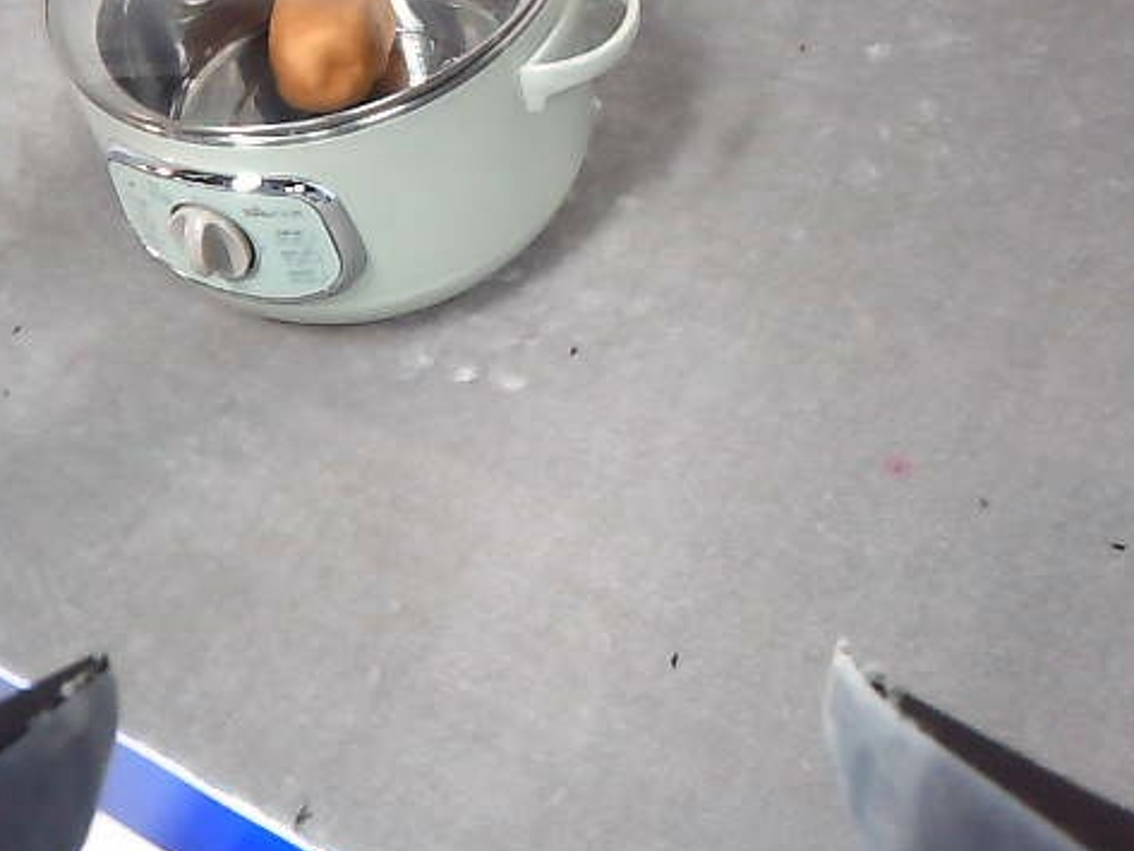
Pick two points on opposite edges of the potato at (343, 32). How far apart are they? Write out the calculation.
Actual size ≈ 6.4 cm
Endpoints: (269, 32), (396, 32)
Size in pixels = 396 − 269 = 127 px
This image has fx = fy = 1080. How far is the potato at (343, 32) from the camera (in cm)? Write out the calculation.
Distance = focal length × actual size ÷ size in pixels = 1080 × 6.4 ÷ 127 = 54.4 cm
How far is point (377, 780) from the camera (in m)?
0.433
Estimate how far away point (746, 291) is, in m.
0.528
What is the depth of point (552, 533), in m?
0.478
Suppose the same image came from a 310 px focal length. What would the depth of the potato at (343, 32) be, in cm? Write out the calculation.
Distance = focal length × actual size ÷ size in pixels = 310 × 6.4 ÷ 127 = 15.6 cm
